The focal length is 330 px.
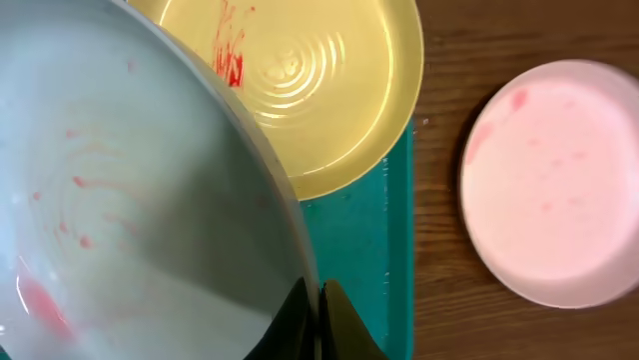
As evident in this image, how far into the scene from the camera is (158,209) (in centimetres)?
11.6

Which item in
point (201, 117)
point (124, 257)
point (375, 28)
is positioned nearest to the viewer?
point (201, 117)

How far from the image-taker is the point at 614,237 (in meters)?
0.259

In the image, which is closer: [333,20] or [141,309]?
[141,309]

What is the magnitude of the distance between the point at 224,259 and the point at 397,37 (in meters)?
0.185

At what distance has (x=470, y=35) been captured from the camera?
24.8 centimetres

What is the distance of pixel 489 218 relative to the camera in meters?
0.247

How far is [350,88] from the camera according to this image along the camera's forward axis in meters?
0.227

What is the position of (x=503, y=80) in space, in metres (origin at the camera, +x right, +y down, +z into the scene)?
(0.146, -0.077, 0.251)

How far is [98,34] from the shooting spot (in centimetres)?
10.6

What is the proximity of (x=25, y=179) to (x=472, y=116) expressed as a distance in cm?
26.8

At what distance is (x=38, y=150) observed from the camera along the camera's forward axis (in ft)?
0.393

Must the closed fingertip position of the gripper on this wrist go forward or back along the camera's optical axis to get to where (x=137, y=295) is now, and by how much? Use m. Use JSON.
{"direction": "forward", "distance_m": 0.031}

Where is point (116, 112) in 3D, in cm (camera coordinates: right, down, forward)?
(-7.0, -2.3, 11.2)

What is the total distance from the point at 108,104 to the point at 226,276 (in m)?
0.072

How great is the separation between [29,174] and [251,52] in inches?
5.70

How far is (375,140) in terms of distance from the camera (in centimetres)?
22.1

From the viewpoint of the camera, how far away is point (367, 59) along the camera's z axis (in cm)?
22.5

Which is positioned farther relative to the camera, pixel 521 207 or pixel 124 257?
pixel 521 207

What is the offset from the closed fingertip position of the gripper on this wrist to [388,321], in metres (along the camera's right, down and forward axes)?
(0.053, 0.070, 0.143)

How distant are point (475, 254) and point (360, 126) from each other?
13.4 centimetres

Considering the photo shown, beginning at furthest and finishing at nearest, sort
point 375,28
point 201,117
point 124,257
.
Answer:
point 375,28 > point 124,257 > point 201,117

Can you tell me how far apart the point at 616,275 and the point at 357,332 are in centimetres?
30.3

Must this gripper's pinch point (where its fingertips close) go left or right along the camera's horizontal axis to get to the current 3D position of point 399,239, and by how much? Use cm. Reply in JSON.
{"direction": "right", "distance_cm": 6.0}

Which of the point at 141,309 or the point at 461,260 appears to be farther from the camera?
the point at 461,260

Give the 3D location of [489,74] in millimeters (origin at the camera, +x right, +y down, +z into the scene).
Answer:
(134, -81, 250)

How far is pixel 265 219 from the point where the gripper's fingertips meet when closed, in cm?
2.8
